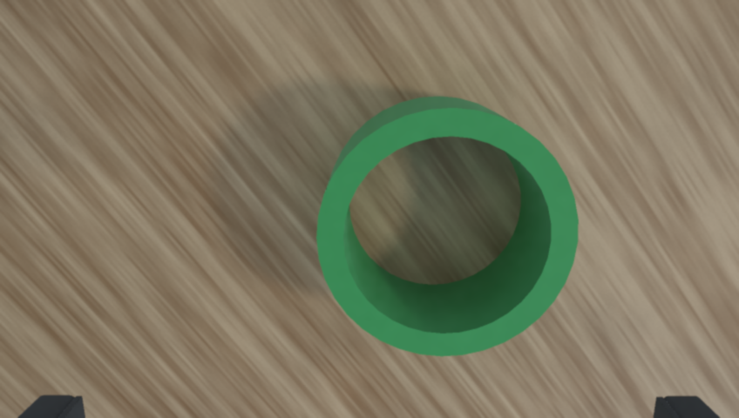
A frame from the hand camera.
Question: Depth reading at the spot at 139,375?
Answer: ~11.3 in

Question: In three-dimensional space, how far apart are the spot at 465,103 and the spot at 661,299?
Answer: ~5.4 in

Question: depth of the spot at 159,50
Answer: ~9.7 in

